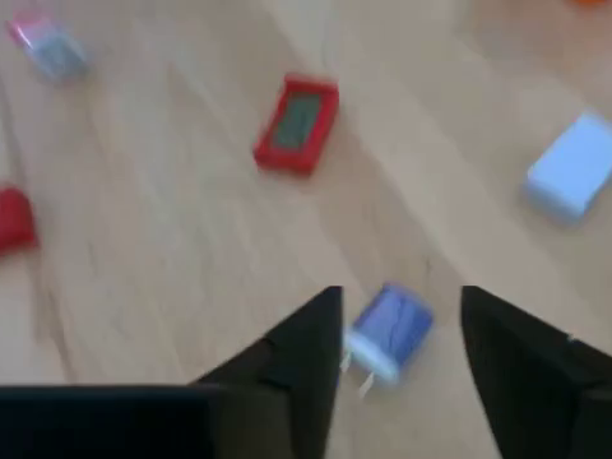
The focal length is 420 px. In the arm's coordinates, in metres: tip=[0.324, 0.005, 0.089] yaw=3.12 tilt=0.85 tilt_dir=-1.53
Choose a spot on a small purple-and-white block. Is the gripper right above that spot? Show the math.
Small purple-and-white block: pixel (389, 327)
Going straight down, the gripper lands at: (404, 360)
Offset right in the picture ≈ -0.006 m
Offset up in the picture ≈ 0.014 m
Picture right, in the arm's axes = (cos(yaw), sin(yaw)) = (cos(3.12), sin(3.12)) = (-1.000, 0.022)
Picture up, in the arm's axes = (-sin(yaw), cos(yaw)) = (-0.022, -1.000)
Move = offset right × picture right + offset up × picture up = -0.006 × (-1.000, 0.022) + 0.014 × (-0.022, -1.000) = (0.006, -0.014) m
New position = tip + move = (0.324, 0.005) + (0.006, -0.014) = (0.330, -0.009) m
Distance to move = √(0.006² + (-0.014)²) = 0.015 m
Lined up (within 0.02 m)? 0.015 < 0.02, so yes
